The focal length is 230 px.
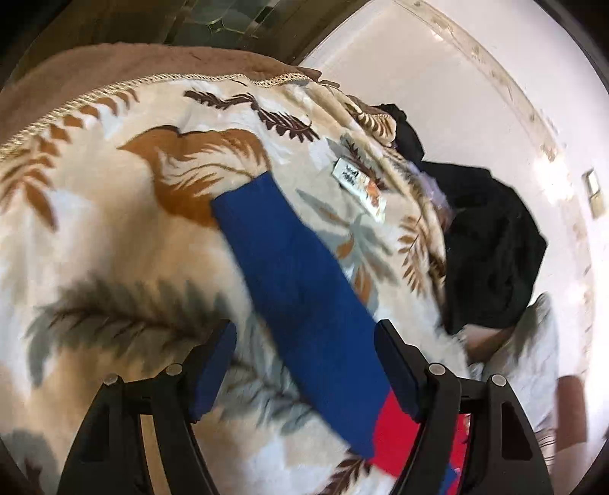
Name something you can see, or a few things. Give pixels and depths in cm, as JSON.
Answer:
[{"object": "leaf-print blanket", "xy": [114, 236], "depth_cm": 9.7}, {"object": "sweater", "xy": [396, 438], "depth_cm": 17.8}, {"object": "blue sleeve", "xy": [301, 305], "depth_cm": 16.8}, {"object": "small white tag", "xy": [358, 186], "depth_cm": 31.7}]

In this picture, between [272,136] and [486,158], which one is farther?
[486,158]

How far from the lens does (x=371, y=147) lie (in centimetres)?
39.2

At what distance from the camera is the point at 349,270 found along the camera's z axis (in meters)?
0.236

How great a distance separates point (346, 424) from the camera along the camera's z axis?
0.157 metres

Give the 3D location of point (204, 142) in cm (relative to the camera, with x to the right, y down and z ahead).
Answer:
(-8.2, -9.8, 16.2)

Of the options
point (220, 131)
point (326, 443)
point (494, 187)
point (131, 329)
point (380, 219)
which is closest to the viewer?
point (131, 329)

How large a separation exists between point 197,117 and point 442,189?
63.6cm

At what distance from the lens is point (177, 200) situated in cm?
13.3

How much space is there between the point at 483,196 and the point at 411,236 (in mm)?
361

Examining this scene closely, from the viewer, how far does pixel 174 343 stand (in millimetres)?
107

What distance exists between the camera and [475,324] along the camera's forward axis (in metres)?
0.461

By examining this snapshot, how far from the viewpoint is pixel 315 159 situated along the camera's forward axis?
0.954ft

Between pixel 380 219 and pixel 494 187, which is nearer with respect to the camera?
pixel 380 219

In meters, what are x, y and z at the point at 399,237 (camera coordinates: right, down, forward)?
(0.148, -0.039, 0.340)

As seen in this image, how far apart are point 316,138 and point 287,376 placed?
0.312 meters

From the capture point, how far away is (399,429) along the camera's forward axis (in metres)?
0.184

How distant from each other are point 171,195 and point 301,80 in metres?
0.311
